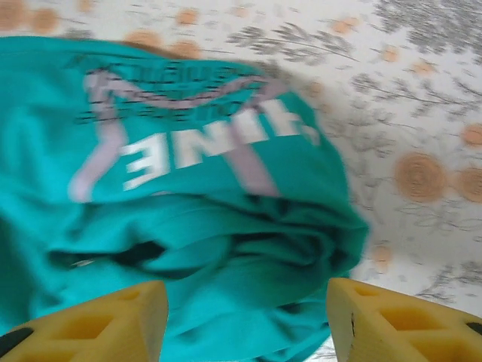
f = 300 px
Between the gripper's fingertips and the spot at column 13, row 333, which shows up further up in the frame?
the gripper's fingertips

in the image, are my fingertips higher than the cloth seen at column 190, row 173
no

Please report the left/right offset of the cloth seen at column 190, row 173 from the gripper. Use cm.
2.7 cm to the left

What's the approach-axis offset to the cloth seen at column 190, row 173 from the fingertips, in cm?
6.6 cm

